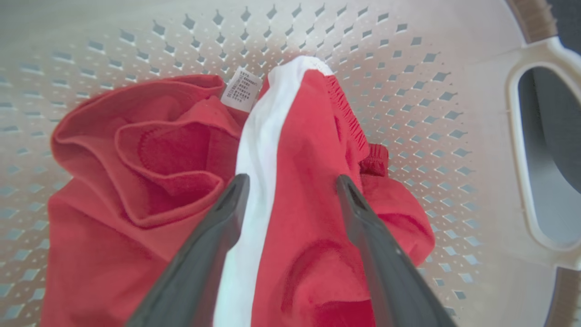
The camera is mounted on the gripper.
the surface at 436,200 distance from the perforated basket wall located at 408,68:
9.9 cm
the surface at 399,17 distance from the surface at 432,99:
5.5 cm
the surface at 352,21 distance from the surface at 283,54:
5.1 cm
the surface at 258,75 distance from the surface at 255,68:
0.8 cm
